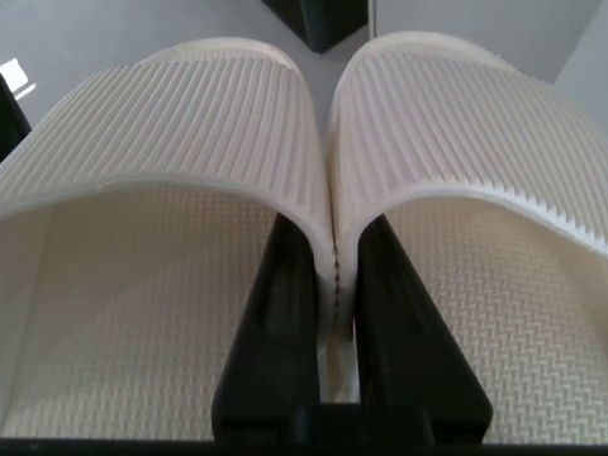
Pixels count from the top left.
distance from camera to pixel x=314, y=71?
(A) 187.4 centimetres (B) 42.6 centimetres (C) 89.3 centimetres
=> C
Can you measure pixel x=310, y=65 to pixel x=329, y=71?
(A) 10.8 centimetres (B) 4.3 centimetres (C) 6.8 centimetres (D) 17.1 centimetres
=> B
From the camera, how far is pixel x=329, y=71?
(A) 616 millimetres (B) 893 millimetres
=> B
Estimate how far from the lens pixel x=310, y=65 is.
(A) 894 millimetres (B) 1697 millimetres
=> A
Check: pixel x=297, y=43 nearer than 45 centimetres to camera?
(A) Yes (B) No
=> B
